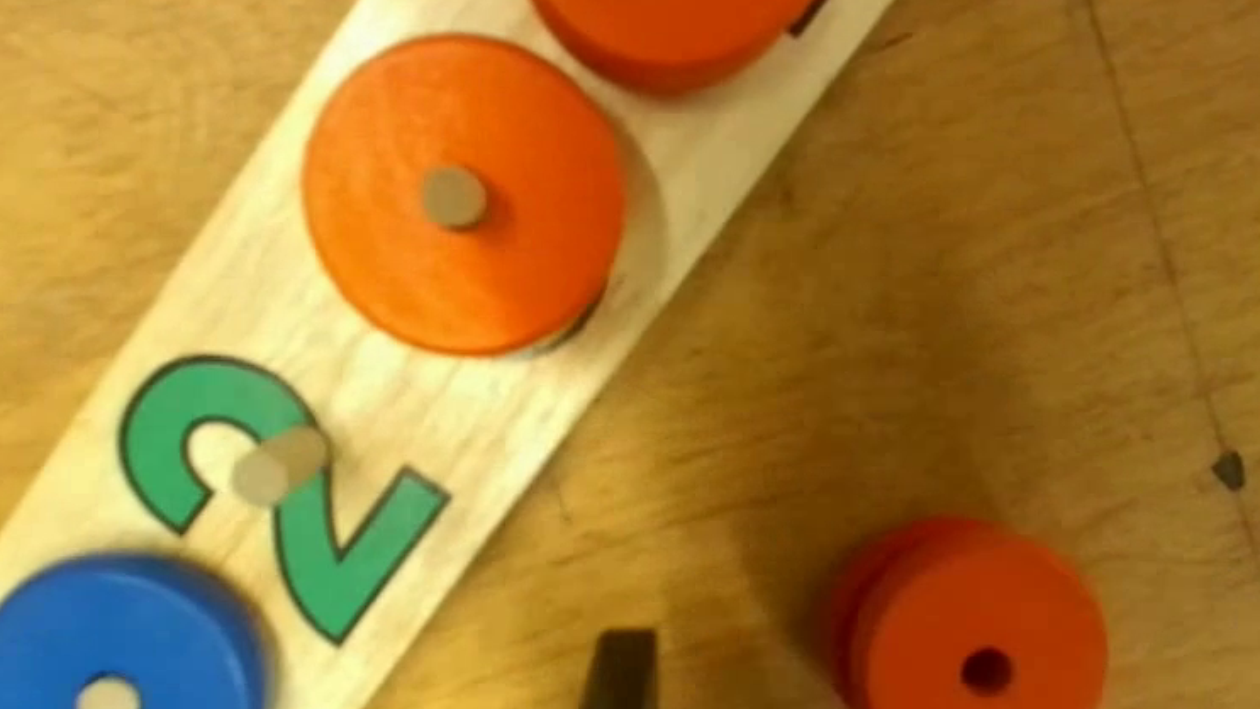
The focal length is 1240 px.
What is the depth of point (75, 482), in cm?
16.8
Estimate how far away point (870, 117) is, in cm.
17.7
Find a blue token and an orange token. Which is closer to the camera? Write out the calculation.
Blue token: pixel (119, 657), depth ≈ 16.4 cm
Orange token: pixel (467, 190), depth ≈ 13.9 cm
Depths: 13.9 < 16.4
Closer: orange token
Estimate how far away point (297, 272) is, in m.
0.163
